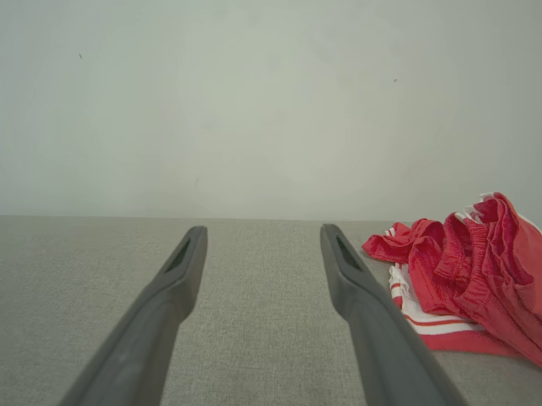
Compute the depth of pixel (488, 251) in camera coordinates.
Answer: Depth: 24.0 centimeters.
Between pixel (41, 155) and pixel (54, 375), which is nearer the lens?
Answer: Pixel (54, 375).
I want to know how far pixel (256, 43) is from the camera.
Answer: The depth is 50.5 centimeters.
